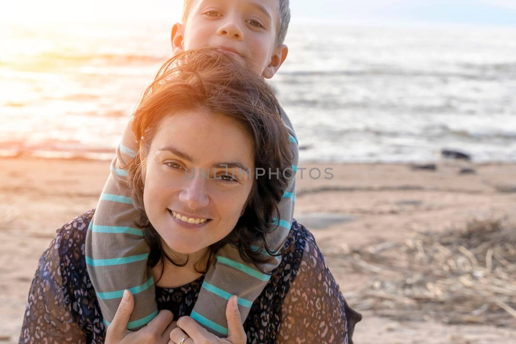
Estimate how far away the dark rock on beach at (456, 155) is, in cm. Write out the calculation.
Endpoints: (440, 153), (471, 156)
Physical span ≈ 27.1 cm
Span in the image = √((471 − 440)² + (156 − 153)²) = 31 px
Focal length ≈ 1090 px
Distance from the camera = focal length × physical span / span in the image = 1090 × 27.1 / 31 = 952.9 cm
